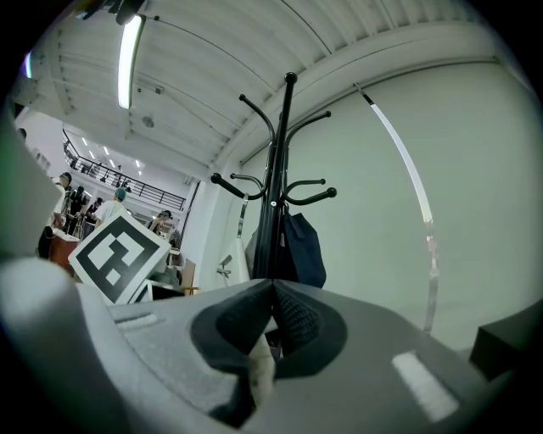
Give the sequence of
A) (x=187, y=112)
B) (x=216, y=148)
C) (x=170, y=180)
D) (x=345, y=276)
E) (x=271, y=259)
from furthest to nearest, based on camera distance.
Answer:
(x=170, y=180)
(x=216, y=148)
(x=187, y=112)
(x=345, y=276)
(x=271, y=259)

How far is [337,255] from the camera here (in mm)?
553

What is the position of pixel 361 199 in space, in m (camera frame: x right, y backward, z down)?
(0.433, -0.550, -0.079)

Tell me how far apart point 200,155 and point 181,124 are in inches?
30.30

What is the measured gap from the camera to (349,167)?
64.3cm

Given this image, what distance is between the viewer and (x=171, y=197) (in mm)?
6225

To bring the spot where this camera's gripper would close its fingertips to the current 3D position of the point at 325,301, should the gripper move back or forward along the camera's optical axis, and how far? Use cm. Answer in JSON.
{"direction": "back", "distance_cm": 4.1}

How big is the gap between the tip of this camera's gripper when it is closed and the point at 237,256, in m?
0.093

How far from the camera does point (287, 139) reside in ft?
1.151

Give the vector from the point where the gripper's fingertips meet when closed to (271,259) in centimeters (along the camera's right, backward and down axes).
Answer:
(0.5, -12.5, 2.9)

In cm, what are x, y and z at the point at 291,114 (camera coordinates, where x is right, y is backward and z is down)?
(20.5, -115.3, -107.8)

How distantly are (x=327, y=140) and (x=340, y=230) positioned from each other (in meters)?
0.674

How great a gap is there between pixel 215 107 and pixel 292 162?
1371 mm

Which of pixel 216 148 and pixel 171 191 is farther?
pixel 171 191

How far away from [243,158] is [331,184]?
1.580m

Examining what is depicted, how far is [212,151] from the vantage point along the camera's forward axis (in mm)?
2141

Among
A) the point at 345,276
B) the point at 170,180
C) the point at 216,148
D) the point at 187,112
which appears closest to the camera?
the point at 345,276

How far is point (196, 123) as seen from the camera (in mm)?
1526

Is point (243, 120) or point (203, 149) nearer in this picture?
point (243, 120)

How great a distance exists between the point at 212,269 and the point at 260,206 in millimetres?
968

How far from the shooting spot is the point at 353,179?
606 mm

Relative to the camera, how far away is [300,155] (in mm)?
979

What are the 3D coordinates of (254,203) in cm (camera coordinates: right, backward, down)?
(-17.9, -125.5, -12.7)

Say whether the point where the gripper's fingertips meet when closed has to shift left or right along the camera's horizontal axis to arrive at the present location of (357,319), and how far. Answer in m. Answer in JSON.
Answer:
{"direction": "right", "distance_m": 0.047}

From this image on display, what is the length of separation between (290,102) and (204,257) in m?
1.586

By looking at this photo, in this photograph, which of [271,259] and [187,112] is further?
[187,112]

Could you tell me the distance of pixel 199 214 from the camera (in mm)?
2118
